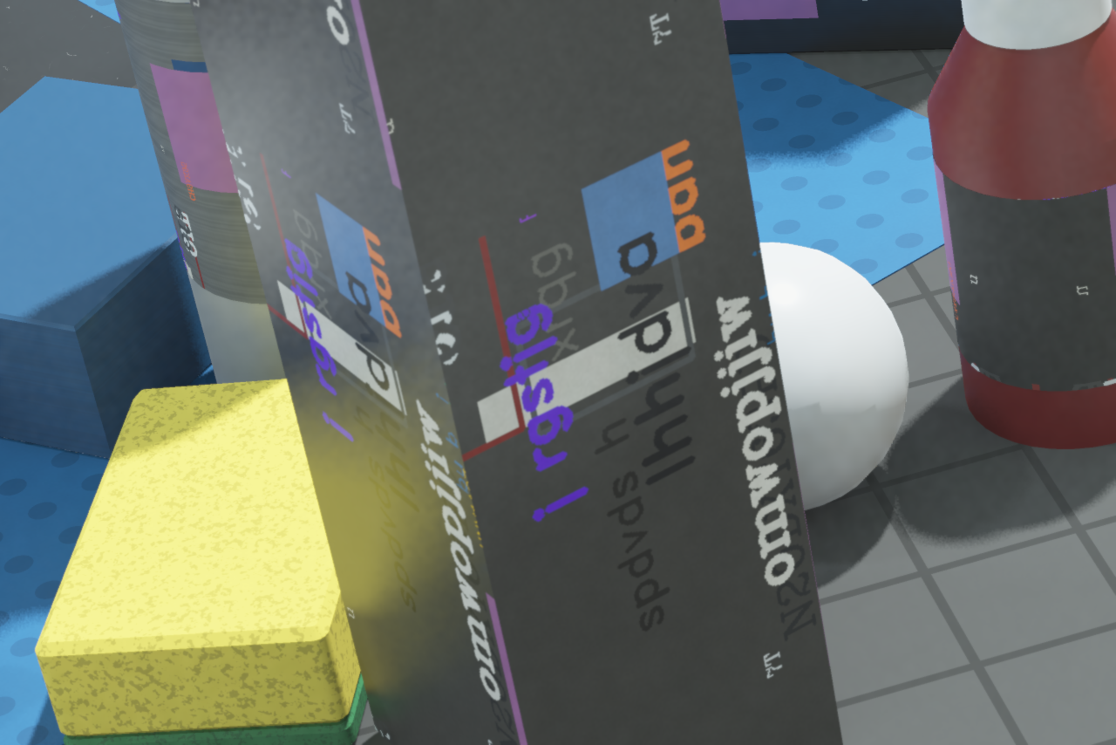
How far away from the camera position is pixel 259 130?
24.92 inches

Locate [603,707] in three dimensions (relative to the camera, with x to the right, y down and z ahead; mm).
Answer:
(8, 61, 657)

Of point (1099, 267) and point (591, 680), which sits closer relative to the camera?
point (591, 680)

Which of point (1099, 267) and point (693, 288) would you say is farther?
point (1099, 267)

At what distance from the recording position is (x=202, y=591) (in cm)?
72.2

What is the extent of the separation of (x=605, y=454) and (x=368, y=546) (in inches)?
2.60

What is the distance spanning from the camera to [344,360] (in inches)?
25.44

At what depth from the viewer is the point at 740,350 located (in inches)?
25.24

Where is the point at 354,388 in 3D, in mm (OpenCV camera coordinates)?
(-37, 3, 648)

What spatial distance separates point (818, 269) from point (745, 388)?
3.91 inches

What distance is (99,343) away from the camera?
81.3 cm

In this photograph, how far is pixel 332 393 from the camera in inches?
25.96

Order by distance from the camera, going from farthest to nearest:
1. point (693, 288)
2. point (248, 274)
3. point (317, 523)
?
point (248, 274), point (317, 523), point (693, 288)

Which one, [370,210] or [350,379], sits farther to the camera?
[350,379]

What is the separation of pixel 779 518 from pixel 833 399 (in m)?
0.072

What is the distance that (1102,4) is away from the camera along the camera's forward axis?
0.725 meters

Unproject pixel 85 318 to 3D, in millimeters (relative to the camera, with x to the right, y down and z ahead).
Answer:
(-106, -12, 808)

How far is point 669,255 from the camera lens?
2.046ft

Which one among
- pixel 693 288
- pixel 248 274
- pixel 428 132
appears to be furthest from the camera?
pixel 248 274

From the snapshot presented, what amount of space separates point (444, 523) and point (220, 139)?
6.35 inches

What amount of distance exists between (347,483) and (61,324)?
6.08 inches

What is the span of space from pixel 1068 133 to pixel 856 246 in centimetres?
12.8

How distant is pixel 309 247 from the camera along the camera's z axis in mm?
637
